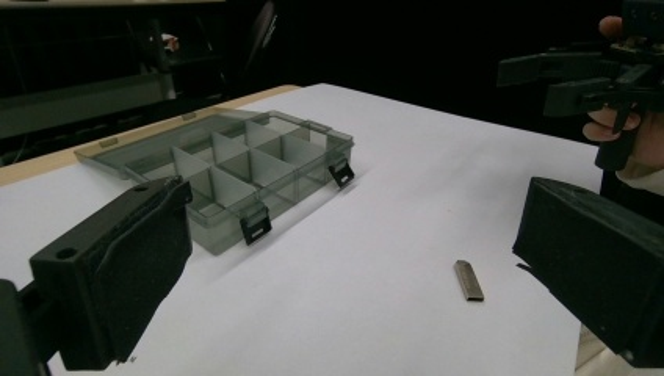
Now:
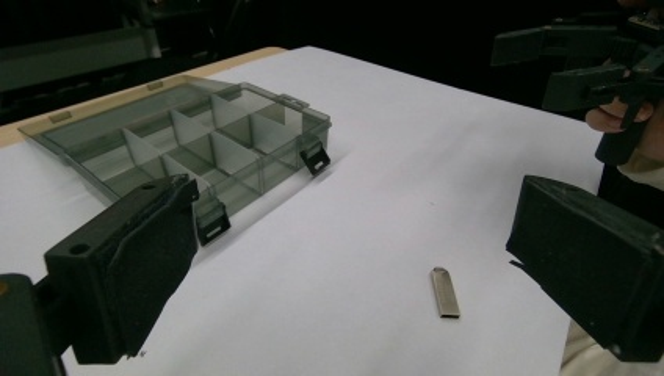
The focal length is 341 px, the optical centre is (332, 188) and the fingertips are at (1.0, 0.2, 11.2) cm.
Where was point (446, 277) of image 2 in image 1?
[468, 268]
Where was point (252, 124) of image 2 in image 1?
[283, 144]
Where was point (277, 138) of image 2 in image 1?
[307, 155]
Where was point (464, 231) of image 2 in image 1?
[480, 231]
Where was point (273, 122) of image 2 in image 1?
[303, 142]
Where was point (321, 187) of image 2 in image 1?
[348, 197]
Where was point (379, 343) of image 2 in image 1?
[414, 322]
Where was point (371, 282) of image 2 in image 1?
[401, 273]
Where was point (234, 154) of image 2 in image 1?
[270, 167]
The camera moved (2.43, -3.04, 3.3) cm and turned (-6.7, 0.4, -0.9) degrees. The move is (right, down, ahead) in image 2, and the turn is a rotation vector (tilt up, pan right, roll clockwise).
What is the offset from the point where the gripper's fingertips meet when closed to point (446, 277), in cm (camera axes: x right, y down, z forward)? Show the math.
In image 1: (468, 268)
Lens distortion: small
Corrected for the turn = (468, 268) rotated by (6.7, -0.4, 0.9) degrees = (462, 229)
Shift in y = 229 - 277 = -48 px
Pixels from centre = 229 - 188 = 41 px
Depth = (focal length * move down - pixels from centre * move ahead) / shift = (341 * (-3.04) - 41 * 3.3) / (-48) = (-1036.64 - 135.3) / (-48) = -1171.94 / (-48) = 24.4 cm
Right of the camera = (x - centre x) * depth / focal length = (446 - 332) * 24.4 / 341 = 8.2 cm
Down from the camera = (y - centre y) * depth / focal length = (277 - 188) * 24.4 / 341 = 6.4 cm
From the fingertips = (right, down, depth) - fingertips = (8.2, 6.4, 24.4) - (1.0, 0.2, 11.2) = (7.2, 6.2, 13.2) cm
Between the fingers? no
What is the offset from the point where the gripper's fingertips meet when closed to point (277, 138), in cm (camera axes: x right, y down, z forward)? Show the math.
In image 1: (307, 155)
Lens distortion: small
Corrected for the turn = (307, 155) rotated by (6.7, -0.4, 0.9) degrees = (305, 114)
Shift in x = 305 - 277 = 28 px
Pixels from centre = 305 - 332 = -27 px
Depth = (focal length * move right - pixels from centre * move ahead) / shift = (341 * 2.43 - (-27) * 3.3) / 28 = (828.63 - (-89.1)) / 28 = 917.73 / 28 = 32.8 cm
Right of the camera = (x - centre x) * depth / focal length = (277 - 332) * 32.8 / 341 = -5.3 cm
Down from the camera = (y - centre y) * depth / focal length = (138 - 188) * 32.8 / 341 = -4.8 cm
From the fingertips = (right, down, depth) - fingertips = (-5.3, -4.8, 32.8) - (1.0, 0.2, 11.2) = (-6.3, -5.0, 21.6) cm
Between the fingers? no
